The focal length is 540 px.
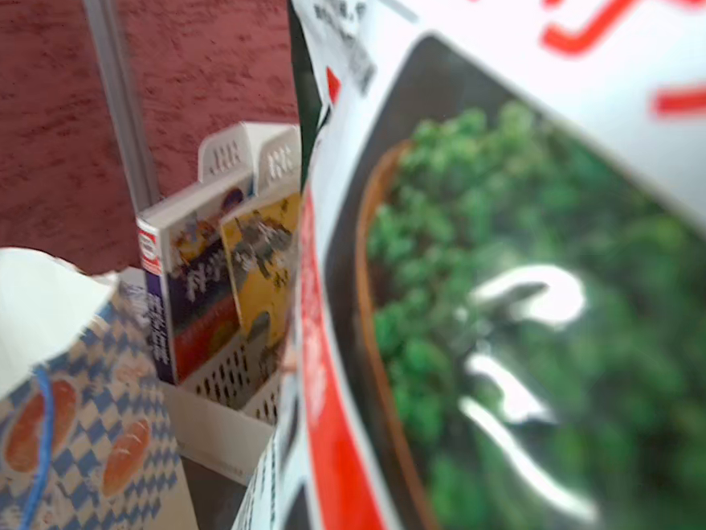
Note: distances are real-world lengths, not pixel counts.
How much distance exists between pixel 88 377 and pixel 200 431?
0.887 feet

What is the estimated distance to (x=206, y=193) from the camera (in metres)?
0.55

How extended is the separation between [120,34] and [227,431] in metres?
0.61

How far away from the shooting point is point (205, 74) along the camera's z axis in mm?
747

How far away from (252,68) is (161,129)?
0.815 feet

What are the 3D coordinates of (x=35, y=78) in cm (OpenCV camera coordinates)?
(-46.1, -25.3, 75.3)

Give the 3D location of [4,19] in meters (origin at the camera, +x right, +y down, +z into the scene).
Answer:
(-0.477, -0.312, 0.703)

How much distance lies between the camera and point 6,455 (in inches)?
10.30

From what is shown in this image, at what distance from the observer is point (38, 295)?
0.39 metres

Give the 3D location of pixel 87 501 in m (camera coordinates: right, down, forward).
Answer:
(-0.154, 0.126, 0.316)

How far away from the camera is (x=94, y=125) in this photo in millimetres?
840

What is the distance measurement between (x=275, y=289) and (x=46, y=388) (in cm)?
32.3

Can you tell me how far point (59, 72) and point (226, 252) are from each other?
440 millimetres

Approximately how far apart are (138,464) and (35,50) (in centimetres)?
64.5

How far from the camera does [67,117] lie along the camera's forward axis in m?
0.80

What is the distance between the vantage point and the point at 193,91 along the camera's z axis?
776 mm

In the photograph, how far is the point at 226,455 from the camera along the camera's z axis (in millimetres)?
550

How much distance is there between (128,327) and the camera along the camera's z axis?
1.097 ft
